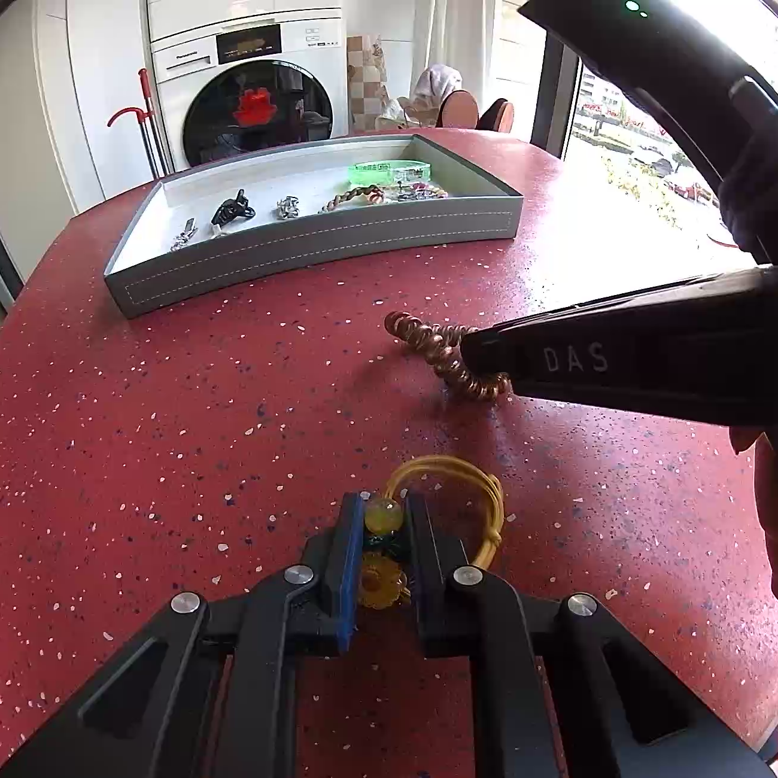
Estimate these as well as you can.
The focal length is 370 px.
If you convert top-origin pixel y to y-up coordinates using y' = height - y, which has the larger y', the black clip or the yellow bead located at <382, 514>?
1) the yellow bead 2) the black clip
2)
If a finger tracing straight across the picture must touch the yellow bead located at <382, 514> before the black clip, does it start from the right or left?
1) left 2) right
2)
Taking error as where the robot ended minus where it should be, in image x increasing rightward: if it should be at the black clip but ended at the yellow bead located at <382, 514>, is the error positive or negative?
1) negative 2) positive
2)
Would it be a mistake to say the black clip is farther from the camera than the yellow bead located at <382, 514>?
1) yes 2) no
2)
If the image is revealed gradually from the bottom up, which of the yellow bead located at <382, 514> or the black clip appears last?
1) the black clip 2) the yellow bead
1)
